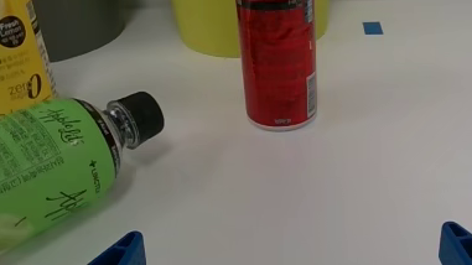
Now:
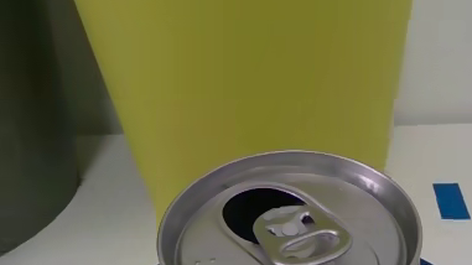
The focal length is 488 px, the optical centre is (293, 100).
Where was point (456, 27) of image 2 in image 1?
out of view
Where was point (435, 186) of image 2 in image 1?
[364, 23]
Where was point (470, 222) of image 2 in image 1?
[382, 35]
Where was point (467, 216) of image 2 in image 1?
[381, 33]
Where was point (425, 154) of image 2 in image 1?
[361, 11]
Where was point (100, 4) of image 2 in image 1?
out of view
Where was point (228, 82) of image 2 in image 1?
out of view
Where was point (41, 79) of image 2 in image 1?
out of view
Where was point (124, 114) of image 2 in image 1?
out of view
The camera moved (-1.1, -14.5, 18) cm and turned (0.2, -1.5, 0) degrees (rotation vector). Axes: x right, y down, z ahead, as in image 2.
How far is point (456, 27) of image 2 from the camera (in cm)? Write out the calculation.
Match in image 1: out of view, so can't triangulate
Depth by eye ≈ 38.7 cm
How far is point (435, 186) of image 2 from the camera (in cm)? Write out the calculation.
Match in image 1: (364, 23)
Lens distortion: small
Corrected for the turn = (364, 23) rotated by (-0.2, 1.5, 0) degrees = (377, 24)
Shift in y = 24 − 186 = -162 px
Pixels from centre = 24 − 100 = -76 px
Depth = (focal length × move down − pixels from centre × move ahead) ÷ shift = (488 × (-14.5) − (-76) × 18) ÷ (-162) = (-7076 − (-1368)) ÷ (-162) = -5708 ÷ (-162) = 35.2 cm
